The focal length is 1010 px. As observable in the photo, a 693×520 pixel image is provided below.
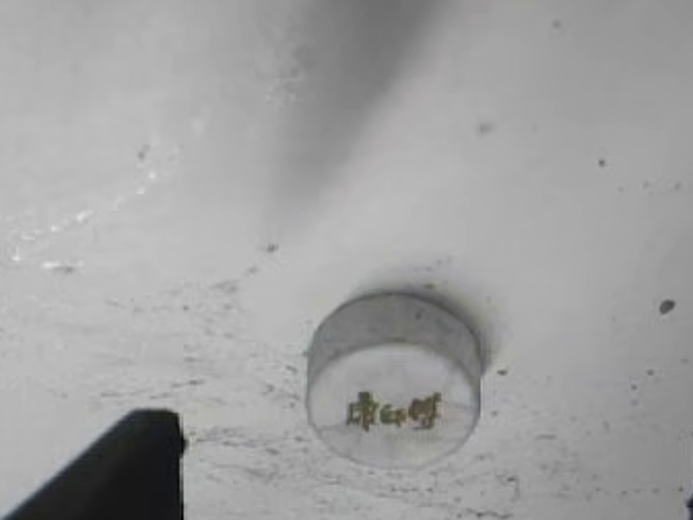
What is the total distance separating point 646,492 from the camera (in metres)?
0.187

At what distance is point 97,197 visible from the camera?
159 mm

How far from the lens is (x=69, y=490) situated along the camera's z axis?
0.099 metres

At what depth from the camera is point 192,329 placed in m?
0.173

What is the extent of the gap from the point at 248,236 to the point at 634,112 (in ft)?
0.203

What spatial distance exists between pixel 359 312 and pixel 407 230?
1.7 centimetres

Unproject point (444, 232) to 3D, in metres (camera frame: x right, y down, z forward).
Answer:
(0.015, -0.004, 0.156)

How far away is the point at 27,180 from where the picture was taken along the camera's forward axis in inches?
6.24

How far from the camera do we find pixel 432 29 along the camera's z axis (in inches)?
5.39

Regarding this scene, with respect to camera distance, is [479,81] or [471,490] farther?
[471,490]

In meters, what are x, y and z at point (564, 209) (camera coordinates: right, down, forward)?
(0.033, -0.008, 0.152)

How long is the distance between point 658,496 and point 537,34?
9.8 centimetres

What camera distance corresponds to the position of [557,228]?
15.4 centimetres

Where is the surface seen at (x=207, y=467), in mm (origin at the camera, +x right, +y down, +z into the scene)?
(-26, 39, 193)

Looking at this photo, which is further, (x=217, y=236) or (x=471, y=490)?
(x=471, y=490)

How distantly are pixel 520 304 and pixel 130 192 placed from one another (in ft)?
0.208

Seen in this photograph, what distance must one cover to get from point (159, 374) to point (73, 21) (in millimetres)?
64

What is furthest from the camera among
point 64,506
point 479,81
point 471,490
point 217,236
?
point 471,490

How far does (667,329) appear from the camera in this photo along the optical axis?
16.4 cm

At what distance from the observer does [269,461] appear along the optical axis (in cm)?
19.1

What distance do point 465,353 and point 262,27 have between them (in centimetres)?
6.0

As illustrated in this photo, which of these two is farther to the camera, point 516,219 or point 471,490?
point 471,490

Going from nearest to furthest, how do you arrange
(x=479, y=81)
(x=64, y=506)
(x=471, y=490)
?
(x=64, y=506)
(x=479, y=81)
(x=471, y=490)
